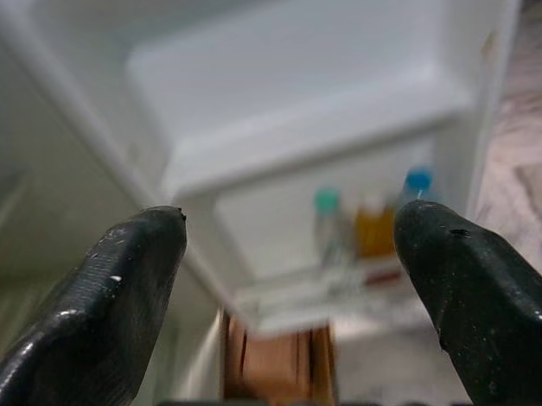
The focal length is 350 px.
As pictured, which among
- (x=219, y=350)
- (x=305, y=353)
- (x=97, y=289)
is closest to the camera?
(x=97, y=289)

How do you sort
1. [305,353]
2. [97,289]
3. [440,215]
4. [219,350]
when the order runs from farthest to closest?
[305,353]
[219,350]
[440,215]
[97,289]

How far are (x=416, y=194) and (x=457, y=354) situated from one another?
0.340m

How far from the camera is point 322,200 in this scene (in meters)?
0.423

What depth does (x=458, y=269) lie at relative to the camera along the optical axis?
0.072 meters

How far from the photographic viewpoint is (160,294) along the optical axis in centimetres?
8.3

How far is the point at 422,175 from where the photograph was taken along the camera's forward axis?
0.389 m

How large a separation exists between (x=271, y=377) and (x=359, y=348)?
0.296m

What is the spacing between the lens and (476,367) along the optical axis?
69 millimetres

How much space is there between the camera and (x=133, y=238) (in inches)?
2.87

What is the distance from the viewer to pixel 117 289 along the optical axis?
0.205 ft

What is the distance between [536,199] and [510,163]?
0.421 ft

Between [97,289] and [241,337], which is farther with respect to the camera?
[241,337]

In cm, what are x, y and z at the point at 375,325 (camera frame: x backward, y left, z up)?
(-85.8, -25.7, -30.1)

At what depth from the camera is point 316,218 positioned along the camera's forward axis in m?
0.454

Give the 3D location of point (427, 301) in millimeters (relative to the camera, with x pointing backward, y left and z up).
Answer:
(-88, -40, -25)

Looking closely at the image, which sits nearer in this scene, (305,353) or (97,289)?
(97,289)

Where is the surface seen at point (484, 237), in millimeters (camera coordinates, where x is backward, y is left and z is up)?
(-72, -44, -7)

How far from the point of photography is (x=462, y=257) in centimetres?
7.1

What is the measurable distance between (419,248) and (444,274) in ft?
0.038

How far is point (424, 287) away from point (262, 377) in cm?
62.8

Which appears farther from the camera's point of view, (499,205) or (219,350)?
(499,205)

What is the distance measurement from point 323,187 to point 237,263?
178mm
